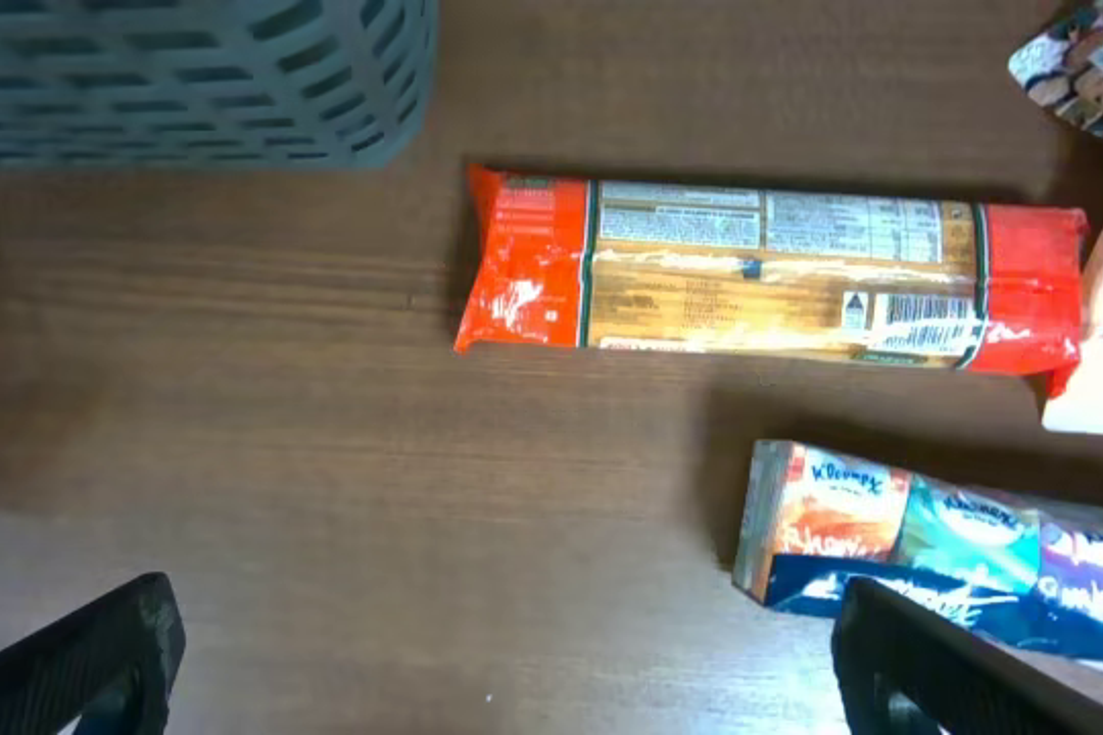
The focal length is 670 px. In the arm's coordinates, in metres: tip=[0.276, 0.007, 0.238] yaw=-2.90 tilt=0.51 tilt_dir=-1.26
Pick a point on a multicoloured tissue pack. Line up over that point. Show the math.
Multicoloured tissue pack: pixel (1034, 570)
Where the gripper would land: (527, 474)
Error right in the picture ≈ 0.206 m
Error up in the picture ≈ -0.031 m
Picture right, in the arm's axes = (cos(yaw), sin(yaw)) = (cos(-2.90), sin(-2.90)) = (-0.971, -0.239)
Picture up, in the arm's axes = (-sin(yaw), cos(yaw)) = (0.239, -0.971)
Move = error right × picture right + error up × picture up = 0.206 × (-0.971, -0.239) + (-0.031) × (0.239, -0.971) = (-0.207, -0.019) m
New position = tip + move = (0.276, 0.007) + (-0.207, -0.019) = (0.069, -0.012) m
Distance to move = √((-0.207)² + (-0.019)²) = 0.208 m
Lined up already (within 0.02 m)? 0.208 ≥ 0.02, so no
